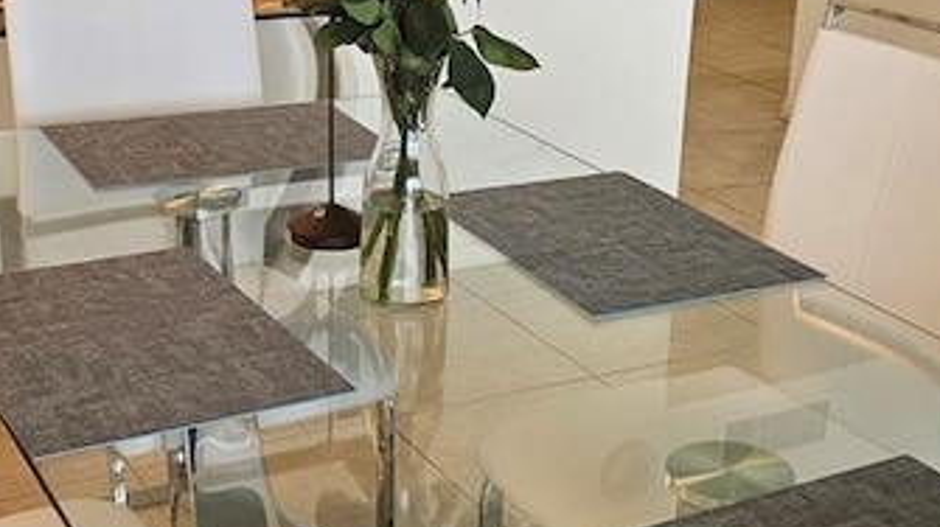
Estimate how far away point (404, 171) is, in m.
1.812
